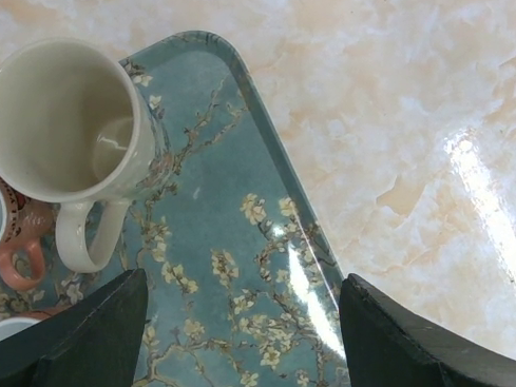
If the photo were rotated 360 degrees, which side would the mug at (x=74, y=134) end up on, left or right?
Left.
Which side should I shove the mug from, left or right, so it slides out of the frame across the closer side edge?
Right.
